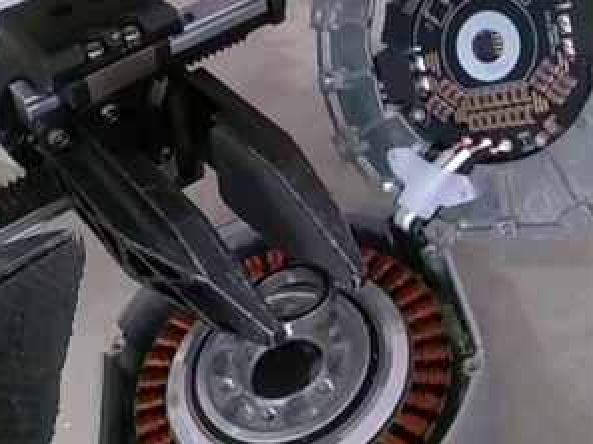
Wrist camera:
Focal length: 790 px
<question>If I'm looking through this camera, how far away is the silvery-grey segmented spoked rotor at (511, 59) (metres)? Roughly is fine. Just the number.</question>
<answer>0.17</answer>
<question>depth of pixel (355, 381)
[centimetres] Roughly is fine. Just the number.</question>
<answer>17</answer>
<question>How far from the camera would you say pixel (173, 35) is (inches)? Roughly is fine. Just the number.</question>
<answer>8</answer>
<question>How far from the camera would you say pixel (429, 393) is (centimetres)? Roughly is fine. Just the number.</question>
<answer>17</answer>
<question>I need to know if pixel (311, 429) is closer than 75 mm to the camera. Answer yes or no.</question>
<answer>No.</answer>
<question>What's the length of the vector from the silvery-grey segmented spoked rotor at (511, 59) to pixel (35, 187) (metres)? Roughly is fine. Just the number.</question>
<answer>0.12</answer>
